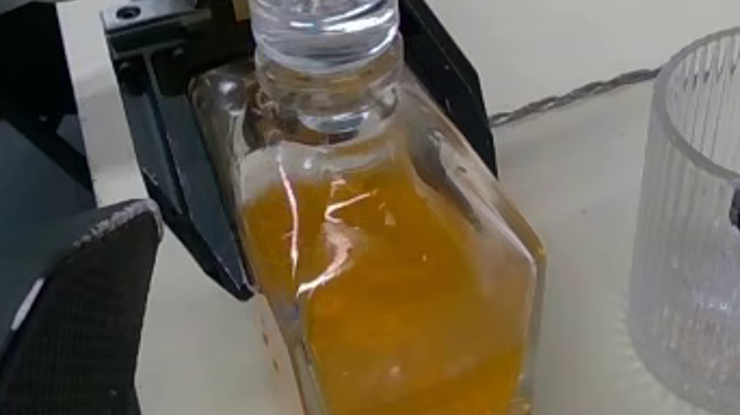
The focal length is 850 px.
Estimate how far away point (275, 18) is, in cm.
15.0
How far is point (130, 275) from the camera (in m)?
0.094
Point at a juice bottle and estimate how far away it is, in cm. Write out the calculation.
Location: (394, 262)
Opposite edges: (261, 292), (517, 210)
Span in pixels = √((517 - 261)² + (292 - 210)²) = 269 px
Physical span ≈ 5.3 cm
Distance from the camera = focal length × physical span / span in pixels = 850 × 5.3 / 269 = 16.7 cm
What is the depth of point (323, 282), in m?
0.154
